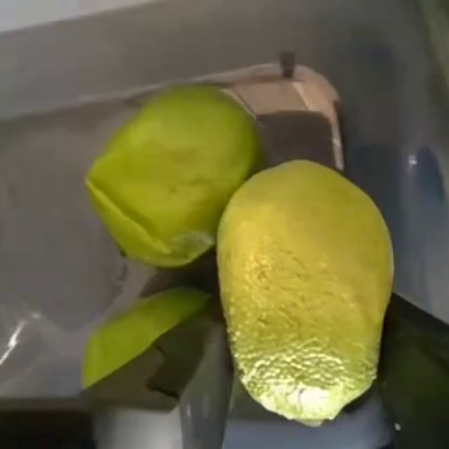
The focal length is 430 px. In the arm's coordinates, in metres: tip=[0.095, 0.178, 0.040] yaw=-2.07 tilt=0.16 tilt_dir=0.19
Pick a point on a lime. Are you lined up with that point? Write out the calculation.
Lime: pixel (306, 287)
Where the gripper would land: (306, 307)
Gap right in the picture ≈ 0.000 m
Gap up in the picture ≈ 0.014 m
Picture right, in the arm's axes = (cos(yaw), sin(yaw)) = (cos(-2.07), sin(-2.07)) = (-0.479, -0.878)
Picture up, in the arm's axes = (-sin(yaw), cos(yaw)) = (0.878, -0.479)
Move = gap right · picture right + gap up · picture up = 0.000 · (-0.479, -0.878) + 0.014 · (0.878, -0.479) = (0.012, -0.007) m
Target = tip + move = (0.095, 0.178) + (0.012, -0.007) = (0.107, 0.171) m
Length of the move = √(0.012² + (-0.007)²) = 0.014 m
Lined up (within 0.02 m)? 0.014 < 0.02, so yes
